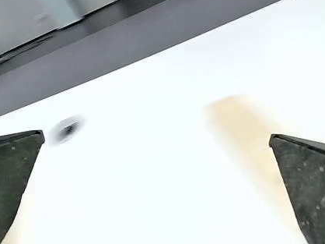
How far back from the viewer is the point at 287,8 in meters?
0.353

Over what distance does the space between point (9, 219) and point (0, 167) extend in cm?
1.9

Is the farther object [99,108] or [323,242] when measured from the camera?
[99,108]

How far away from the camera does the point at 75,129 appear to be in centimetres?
31.7

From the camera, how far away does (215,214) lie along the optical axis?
0.531ft

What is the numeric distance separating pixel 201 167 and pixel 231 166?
0.96 inches

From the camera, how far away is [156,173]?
0.683ft

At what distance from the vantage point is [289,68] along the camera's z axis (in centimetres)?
24.7

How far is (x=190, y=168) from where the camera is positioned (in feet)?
0.652

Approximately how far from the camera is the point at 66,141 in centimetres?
30.3

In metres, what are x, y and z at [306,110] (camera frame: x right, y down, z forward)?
(0.119, -0.009, 0.198)

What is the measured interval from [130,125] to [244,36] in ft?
0.678

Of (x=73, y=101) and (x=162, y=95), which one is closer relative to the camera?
(x=162, y=95)

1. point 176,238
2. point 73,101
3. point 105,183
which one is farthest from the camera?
point 73,101

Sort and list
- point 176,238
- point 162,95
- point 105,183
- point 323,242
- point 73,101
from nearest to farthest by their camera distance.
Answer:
point 323,242, point 176,238, point 105,183, point 162,95, point 73,101

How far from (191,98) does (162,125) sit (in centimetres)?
4.8

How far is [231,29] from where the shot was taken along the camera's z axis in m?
0.369

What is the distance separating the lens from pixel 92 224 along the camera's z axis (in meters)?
0.193

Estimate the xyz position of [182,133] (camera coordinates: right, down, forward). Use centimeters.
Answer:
(2.0, 1.1, 23.4)

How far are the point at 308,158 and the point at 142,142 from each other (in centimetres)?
18.4

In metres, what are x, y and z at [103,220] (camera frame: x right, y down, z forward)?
(-0.049, 0.080, 0.193)

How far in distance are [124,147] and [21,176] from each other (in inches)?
6.64

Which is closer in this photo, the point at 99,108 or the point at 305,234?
the point at 305,234
